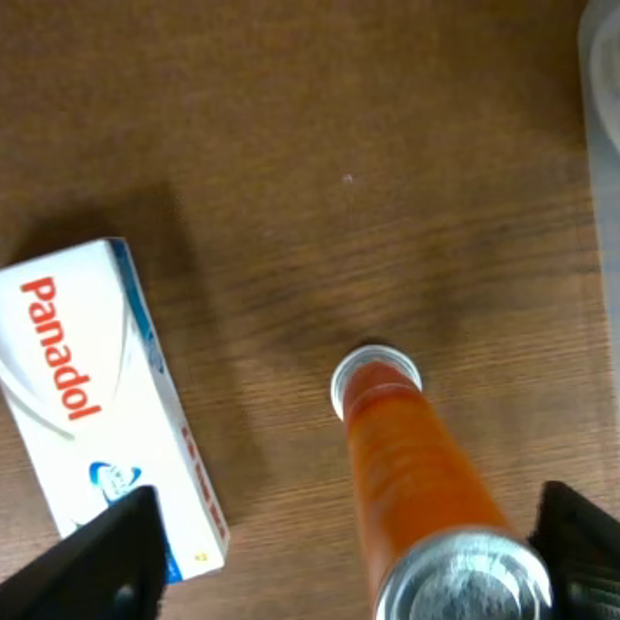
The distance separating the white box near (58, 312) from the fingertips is 14 cm.
